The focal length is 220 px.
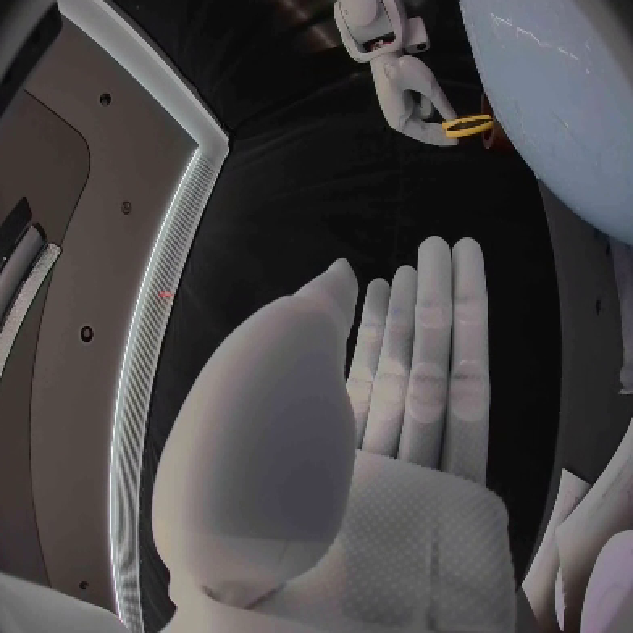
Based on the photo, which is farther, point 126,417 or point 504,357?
point 126,417

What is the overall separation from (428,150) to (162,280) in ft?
4.721

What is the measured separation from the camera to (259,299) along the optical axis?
873 mm

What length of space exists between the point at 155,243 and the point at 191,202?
1.038 ft

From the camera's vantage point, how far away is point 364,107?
0.893m

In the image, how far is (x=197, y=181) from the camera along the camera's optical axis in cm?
124.1

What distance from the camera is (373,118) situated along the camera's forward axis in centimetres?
84.7

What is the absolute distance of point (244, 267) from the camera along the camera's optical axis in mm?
966

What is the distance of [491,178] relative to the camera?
0.553 m

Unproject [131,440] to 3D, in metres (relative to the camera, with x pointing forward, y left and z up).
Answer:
(0.950, 1.117, -0.569)

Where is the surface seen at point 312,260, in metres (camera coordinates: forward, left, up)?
(0.797, 0.014, 0.164)

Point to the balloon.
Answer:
(572, 83)

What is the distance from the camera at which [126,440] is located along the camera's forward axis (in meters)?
0.925

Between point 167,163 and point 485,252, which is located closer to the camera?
point 485,252

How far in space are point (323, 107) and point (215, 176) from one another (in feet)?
2.680

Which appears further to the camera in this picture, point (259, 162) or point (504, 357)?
point (259, 162)

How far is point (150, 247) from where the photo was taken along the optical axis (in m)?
1.052

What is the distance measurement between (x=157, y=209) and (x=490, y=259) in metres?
1.578
